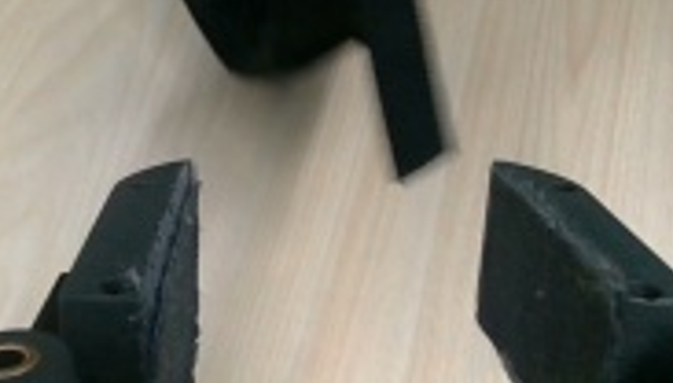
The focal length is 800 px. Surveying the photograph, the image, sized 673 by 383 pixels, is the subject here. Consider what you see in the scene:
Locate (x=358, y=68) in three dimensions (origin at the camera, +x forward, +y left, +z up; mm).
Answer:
(297, -8, 46)

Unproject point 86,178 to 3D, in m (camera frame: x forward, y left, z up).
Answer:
(0.262, 0.084, 0.004)

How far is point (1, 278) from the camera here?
0.24 metres

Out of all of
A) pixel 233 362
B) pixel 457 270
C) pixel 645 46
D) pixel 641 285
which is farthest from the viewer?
pixel 645 46

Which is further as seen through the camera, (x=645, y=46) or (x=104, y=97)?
(x=645, y=46)

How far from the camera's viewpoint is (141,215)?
0.288ft

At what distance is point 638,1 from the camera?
32.9 cm

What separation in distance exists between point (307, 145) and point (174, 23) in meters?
0.07

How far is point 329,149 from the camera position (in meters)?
0.28

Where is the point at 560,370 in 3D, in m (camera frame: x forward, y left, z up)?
(0.086, -0.023, -0.019)

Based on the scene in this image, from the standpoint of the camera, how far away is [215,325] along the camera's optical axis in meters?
0.24

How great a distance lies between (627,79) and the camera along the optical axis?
12.10 inches

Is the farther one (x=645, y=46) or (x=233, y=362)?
(x=645, y=46)

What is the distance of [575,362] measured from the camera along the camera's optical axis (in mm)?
83

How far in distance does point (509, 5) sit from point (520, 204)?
24.3 centimetres

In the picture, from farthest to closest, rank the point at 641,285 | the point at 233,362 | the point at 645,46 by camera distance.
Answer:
the point at 645,46 → the point at 233,362 → the point at 641,285

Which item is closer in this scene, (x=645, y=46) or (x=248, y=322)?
(x=248, y=322)

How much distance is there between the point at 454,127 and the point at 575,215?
20.0 centimetres

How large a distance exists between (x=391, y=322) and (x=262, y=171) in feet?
0.22

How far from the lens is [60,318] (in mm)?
72

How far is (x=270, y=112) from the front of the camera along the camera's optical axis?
0.929 feet

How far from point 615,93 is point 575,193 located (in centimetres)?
22.3
